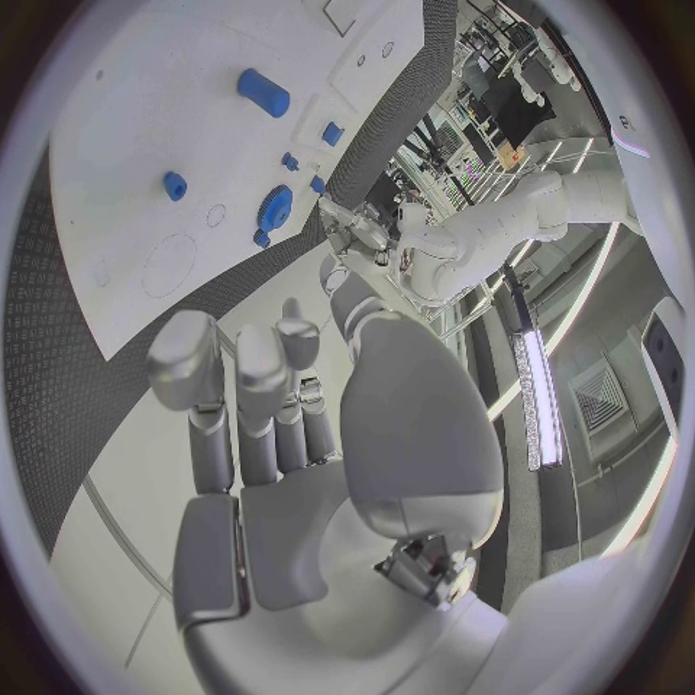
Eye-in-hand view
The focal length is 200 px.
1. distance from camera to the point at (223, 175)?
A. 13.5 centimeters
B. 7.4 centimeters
A
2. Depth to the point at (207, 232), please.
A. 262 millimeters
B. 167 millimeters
B
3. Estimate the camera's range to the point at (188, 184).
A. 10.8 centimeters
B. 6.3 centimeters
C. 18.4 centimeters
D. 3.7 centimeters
A
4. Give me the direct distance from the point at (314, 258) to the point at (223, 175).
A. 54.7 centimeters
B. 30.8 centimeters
A
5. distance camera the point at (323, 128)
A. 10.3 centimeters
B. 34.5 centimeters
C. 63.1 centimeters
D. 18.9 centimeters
D
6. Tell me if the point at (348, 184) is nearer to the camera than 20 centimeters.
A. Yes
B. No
B
